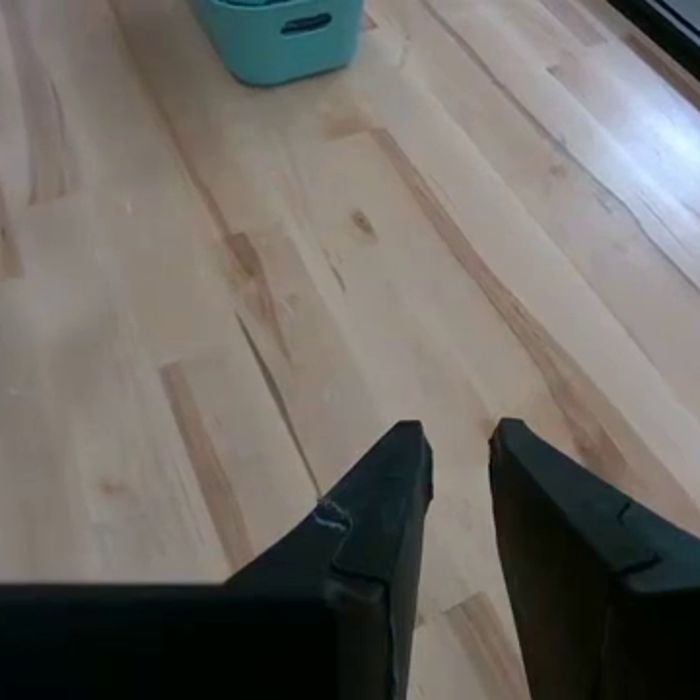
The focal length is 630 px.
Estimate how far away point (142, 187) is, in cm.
35.6
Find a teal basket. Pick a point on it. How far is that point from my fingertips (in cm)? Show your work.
Where the fingertips would meet: pixel (466, 455), depth ≈ 10.9 cm
Teal basket: pixel (282, 41), depth ≈ 37.8 cm
Ahead = object depth - fingertip depth = 37.8 - 10.9 = 26.9 cm
Right of the fingertips ≈ -8.4 cm
Down from the fingertips ≈ -20.2 cm
Straight-line distance = sqrt(ahead^2 + right^2 + down^2) = sqrt(26.9^2 + (-8.4)^2 + (-20.2)^2) = 34.7 cm
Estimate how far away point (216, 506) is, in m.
0.264
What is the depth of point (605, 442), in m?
0.292
